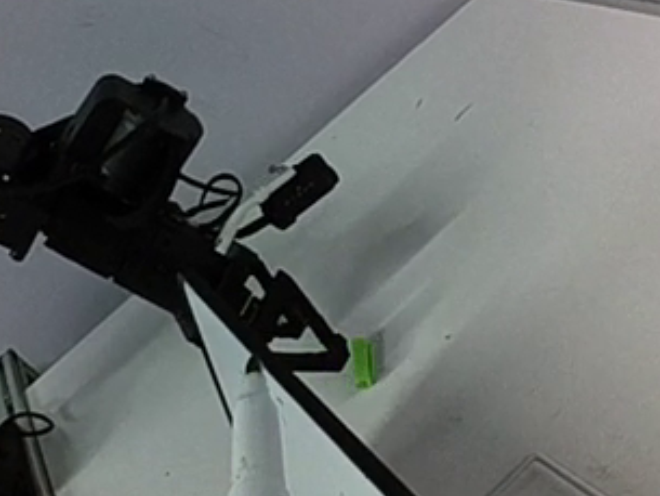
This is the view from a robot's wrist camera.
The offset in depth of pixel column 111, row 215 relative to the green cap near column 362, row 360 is -9.7cm.
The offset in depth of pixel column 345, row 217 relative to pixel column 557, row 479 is 27.2cm.
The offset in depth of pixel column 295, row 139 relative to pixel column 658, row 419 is 42.6cm.
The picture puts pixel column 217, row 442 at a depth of 56.1cm.
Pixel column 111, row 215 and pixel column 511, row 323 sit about 27.4cm from each other.
